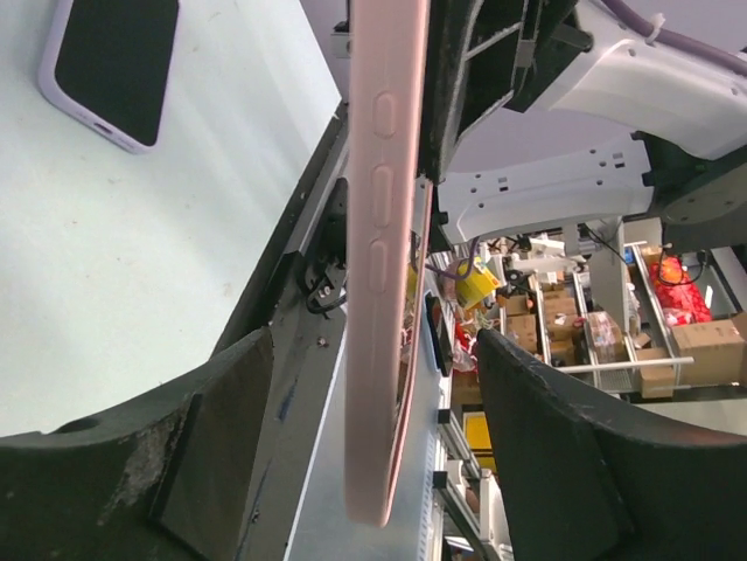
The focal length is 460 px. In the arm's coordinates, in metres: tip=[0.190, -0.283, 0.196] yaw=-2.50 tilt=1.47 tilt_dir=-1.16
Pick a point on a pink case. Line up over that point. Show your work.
Pink case: at (383, 234)
Going straight down, the gripper lands at: (14, 389)
Gap right in the image ≈ -0.060 m, ignoring height (the point only appears right of the landing spot because of the viewpoint)
Gap up in the image ≈ 0.000 m
Image right, in the arm's axes = (cos(yaw), sin(yaw)) = (cos(-2.50), sin(-2.50)) = (-0.801, -0.598)
Image up, in the arm's axes = (-sin(yaw), cos(yaw)) = (0.598, -0.801)
Move = gap right × image right + gap up × image up = -0.060 × (-0.801, -0.598) + 0.000 × (0.598, -0.801) = (0.048, 0.036) m
Target = tip + move = (0.190, -0.283) + (0.048, 0.036) = (0.238, -0.247) m
Length of the move = √(0.048² + 0.036²) = 0.060 m
Already lined up (within 0.02 m)? 0.060 ≥ 0.02, so no
